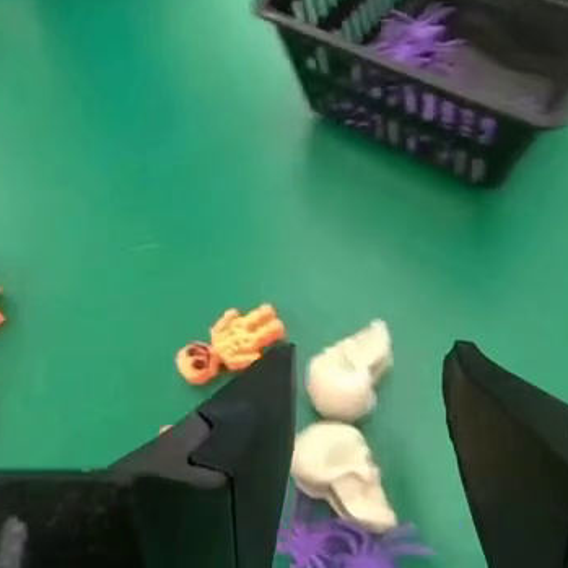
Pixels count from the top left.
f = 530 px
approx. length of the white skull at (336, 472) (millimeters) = 29
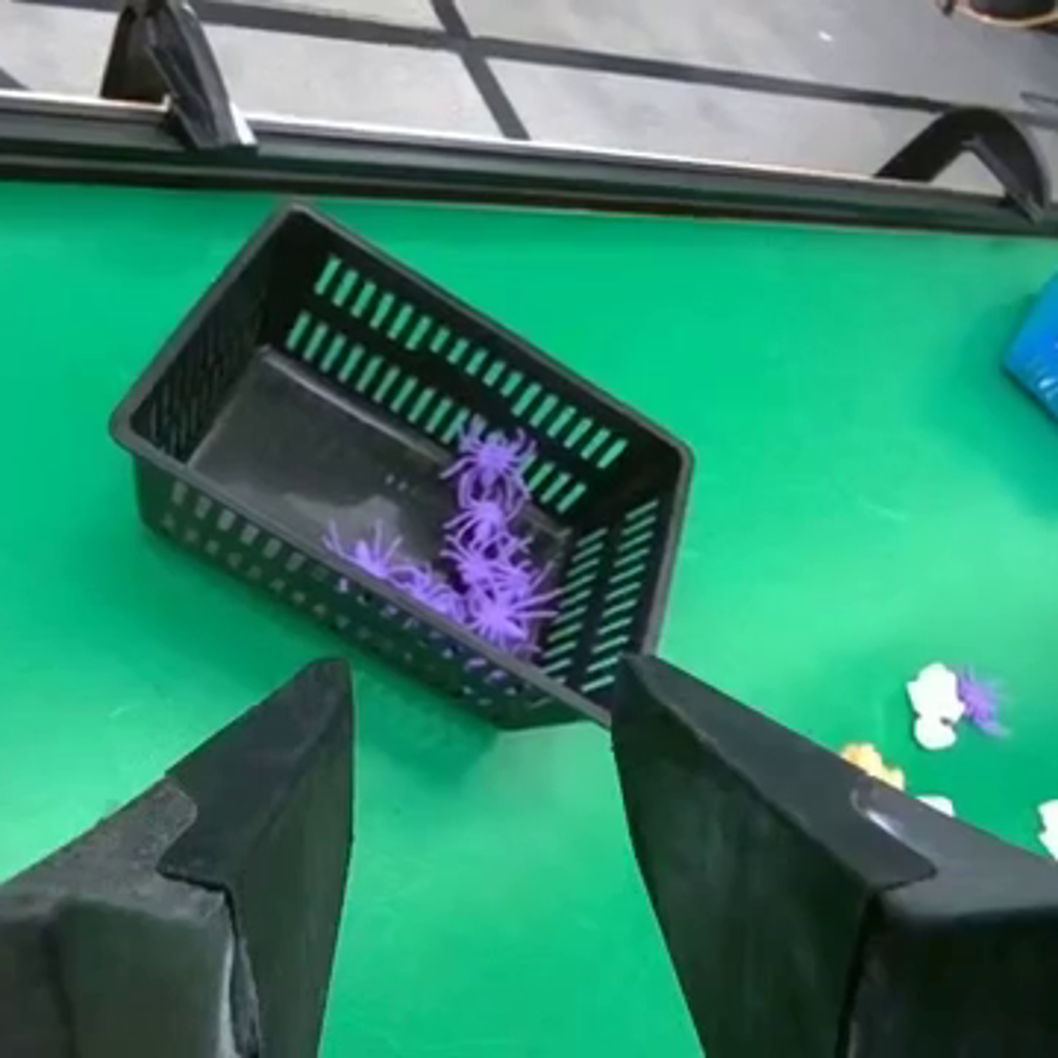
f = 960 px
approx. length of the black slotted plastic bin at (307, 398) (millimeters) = 153
